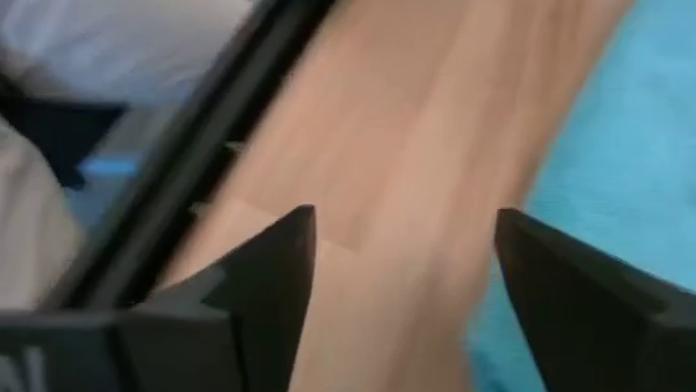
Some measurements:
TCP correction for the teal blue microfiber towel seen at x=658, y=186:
0.085 m to the right / 0.001 m up
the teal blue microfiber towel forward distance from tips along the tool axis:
0.029 m
